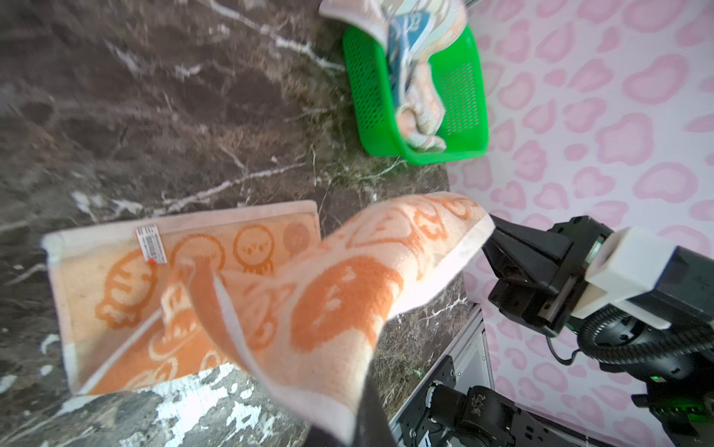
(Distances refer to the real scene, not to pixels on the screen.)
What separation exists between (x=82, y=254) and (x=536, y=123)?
76.0 centimetres

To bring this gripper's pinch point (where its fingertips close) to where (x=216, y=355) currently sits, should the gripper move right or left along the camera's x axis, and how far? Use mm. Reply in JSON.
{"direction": "left", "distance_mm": 134}

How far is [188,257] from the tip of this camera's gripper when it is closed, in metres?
0.221

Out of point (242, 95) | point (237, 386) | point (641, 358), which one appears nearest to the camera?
point (237, 386)

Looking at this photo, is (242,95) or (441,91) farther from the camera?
(441,91)

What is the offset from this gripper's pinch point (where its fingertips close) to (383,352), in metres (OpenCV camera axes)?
(0.063, 0.158, 0.339)

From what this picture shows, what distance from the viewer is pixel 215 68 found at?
0.912 feet

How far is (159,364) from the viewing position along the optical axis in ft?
0.749

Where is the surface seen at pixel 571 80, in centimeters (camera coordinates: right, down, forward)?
(44.9, -26.6, 49.9)

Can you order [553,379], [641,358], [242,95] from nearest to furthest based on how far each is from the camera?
[641,358]
[242,95]
[553,379]

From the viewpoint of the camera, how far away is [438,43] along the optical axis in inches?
20.41

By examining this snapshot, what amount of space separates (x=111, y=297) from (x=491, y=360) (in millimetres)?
887

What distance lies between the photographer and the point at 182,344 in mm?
239

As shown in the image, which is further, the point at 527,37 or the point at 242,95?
the point at 527,37

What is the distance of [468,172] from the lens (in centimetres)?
67.4

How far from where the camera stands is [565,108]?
51.4 centimetres

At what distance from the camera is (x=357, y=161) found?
1.372ft

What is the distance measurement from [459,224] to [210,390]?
195 mm

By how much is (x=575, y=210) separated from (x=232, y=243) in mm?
677

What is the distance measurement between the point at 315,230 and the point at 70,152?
24.1 cm

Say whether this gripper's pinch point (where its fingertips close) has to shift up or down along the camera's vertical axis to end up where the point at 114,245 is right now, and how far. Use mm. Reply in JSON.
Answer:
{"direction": "up", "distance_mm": 33}

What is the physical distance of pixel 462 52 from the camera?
0.552 m

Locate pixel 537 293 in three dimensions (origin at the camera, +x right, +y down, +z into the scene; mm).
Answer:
(171, 59, 224)

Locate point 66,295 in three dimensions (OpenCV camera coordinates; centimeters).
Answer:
(-21.8, 5.3, 19.4)

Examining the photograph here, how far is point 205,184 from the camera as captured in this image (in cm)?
26.5

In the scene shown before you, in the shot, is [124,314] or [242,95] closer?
[124,314]

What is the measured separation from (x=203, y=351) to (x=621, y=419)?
0.871 m
